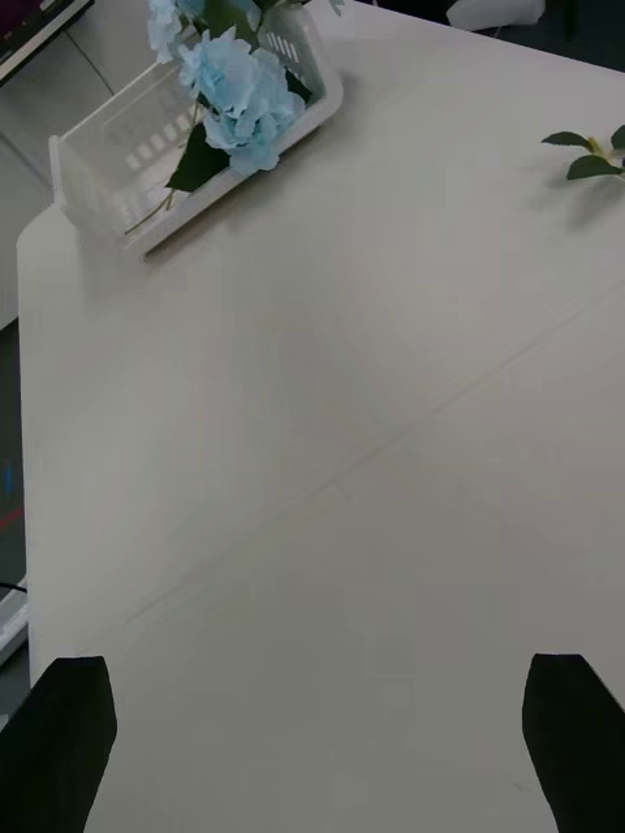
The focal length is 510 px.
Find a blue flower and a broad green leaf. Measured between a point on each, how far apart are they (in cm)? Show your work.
Blue flower: pixel (248, 102), depth: about 58.0 cm
Broad green leaf: pixel (198, 163), depth: about 63.1 cm
Gap across the image: about 8.1 cm
Depth gap = 63.1 - 58.0 = 5.1 cm
Total distance = sqrt(gap across the image^2 + depth gap^2) = sqrt(8.1^2 + 5.1^2) = 9.6 cm
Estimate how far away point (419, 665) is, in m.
0.29
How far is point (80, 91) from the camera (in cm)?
207.5
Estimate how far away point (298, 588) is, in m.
0.35
